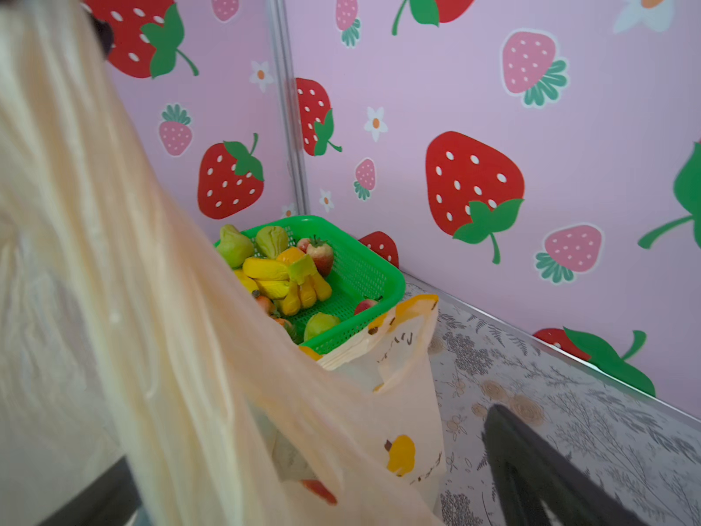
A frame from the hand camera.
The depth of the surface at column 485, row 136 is 45.5 cm.
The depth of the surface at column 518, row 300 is 51.0 cm.
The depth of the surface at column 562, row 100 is 37.4 cm.
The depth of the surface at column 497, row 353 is 46.6 cm.
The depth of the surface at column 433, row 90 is 48.9 cm.
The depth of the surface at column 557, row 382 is 41.9 cm.
